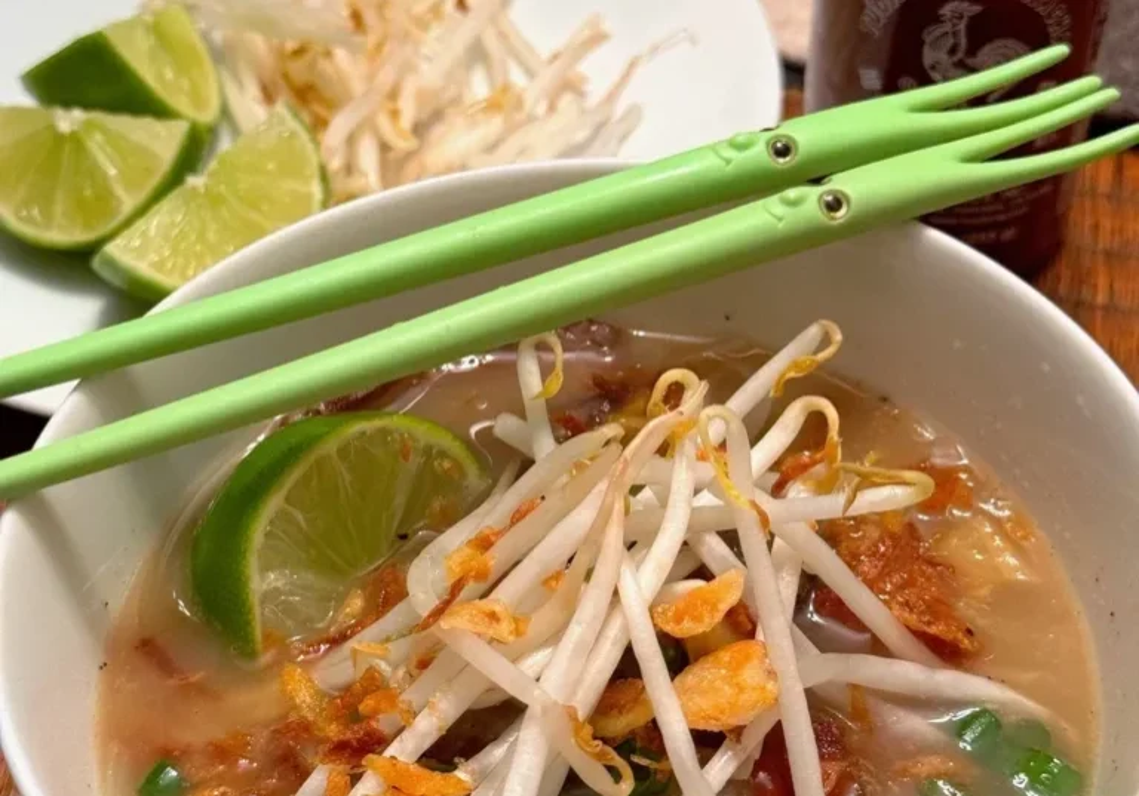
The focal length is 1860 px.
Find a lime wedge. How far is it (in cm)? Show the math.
Location: (321, 519)
Edge pixels: (199, 602), (451, 433)
Size in the image = √((451 - 199)² + (602 - 433)²) = 303 px
Real size ≈ 4.7 cm
Depth = focal length · real size / size in the image = 1860 · 4.7 / 303 = 28.9 cm
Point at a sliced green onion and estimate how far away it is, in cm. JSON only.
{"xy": [1046, 775], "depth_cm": 26.8}
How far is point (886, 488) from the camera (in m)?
0.283
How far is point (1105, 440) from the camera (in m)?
0.270
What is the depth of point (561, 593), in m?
0.264
